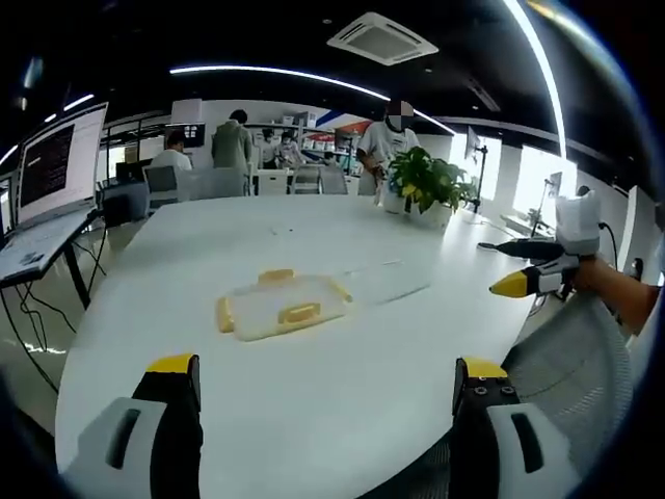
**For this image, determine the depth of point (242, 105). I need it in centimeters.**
It's 429.1 cm away.

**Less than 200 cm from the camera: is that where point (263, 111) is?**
no

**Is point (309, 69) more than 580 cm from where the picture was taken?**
no

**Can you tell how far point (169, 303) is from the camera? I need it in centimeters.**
Roughly 27.6 cm from the viewpoint.

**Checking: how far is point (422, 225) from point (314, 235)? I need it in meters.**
~0.528 m

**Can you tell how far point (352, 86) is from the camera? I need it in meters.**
Point (352, 86) sits about 4.358 m away.

